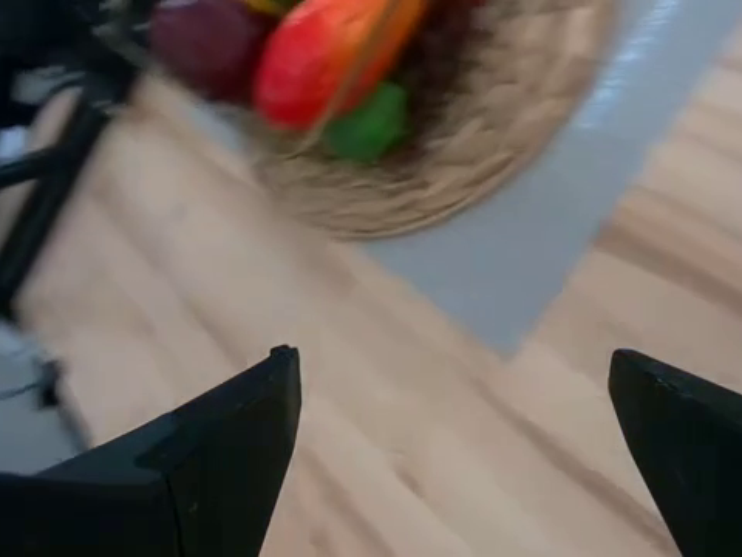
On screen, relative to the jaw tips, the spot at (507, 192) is higher.
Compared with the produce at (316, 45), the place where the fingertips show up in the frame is lower.
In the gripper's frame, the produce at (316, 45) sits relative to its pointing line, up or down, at 8.2 centimetres up.
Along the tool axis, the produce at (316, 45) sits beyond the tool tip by 20.6 centimetres.
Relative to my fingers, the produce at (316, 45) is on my left.
